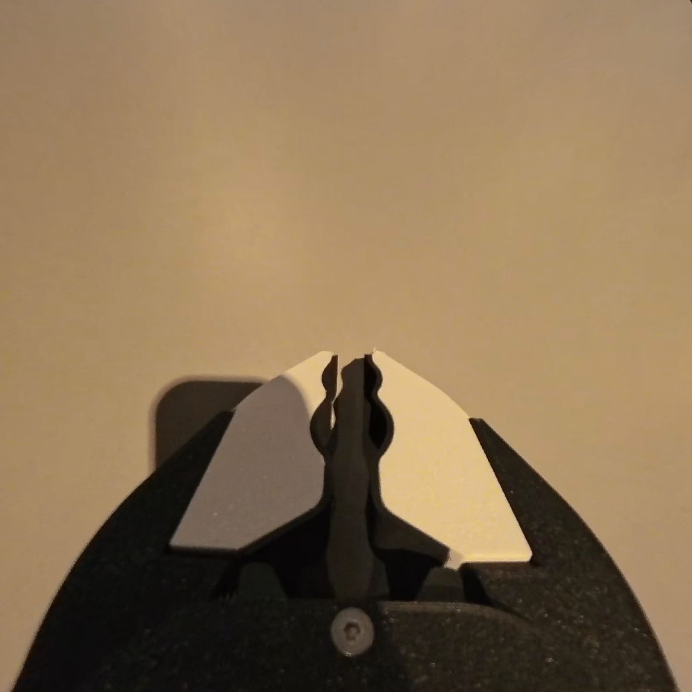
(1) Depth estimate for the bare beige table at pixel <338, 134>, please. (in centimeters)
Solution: Around 19.8cm.
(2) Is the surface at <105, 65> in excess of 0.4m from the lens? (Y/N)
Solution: N.
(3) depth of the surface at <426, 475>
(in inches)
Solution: Around 2.9in.
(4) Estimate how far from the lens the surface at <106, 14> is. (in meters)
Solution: Around 0.199m.
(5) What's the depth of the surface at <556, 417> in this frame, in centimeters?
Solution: Around 16.3cm.
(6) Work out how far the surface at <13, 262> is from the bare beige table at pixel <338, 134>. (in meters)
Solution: Around 0.156m.
